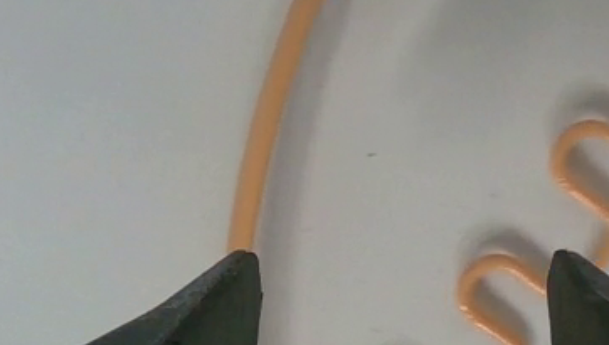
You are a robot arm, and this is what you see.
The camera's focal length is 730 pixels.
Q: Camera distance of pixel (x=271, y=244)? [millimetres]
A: 218 mm
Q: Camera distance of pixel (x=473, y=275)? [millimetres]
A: 213 mm
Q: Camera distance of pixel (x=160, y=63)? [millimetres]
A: 216 mm
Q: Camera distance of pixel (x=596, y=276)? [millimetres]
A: 119 mm
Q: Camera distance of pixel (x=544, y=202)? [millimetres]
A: 209 mm
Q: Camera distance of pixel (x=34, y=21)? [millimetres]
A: 219 mm
